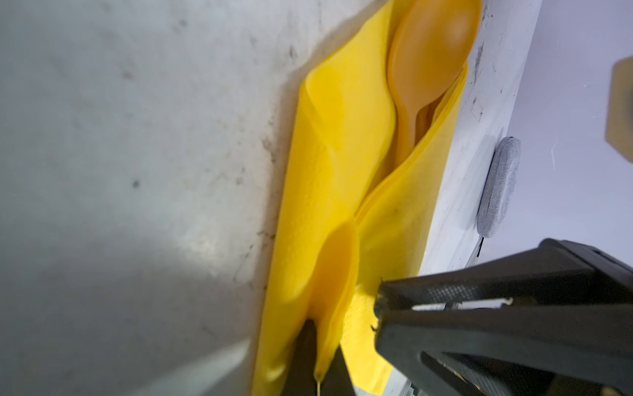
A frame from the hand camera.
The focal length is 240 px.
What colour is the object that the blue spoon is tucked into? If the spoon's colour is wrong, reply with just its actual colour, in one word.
Orange

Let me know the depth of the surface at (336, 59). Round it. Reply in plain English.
The camera is 7 centimetres from the surface at (336, 59).

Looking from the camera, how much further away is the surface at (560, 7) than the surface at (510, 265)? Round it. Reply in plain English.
The surface at (560, 7) is farther by 31 centimetres.

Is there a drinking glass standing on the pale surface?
No, there is no drinking glass in view.

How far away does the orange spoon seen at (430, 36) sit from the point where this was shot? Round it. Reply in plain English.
I'd estimate 9 centimetres.

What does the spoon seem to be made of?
It seems to be made of plastic.

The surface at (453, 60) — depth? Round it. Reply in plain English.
10 centimetres from the camera.

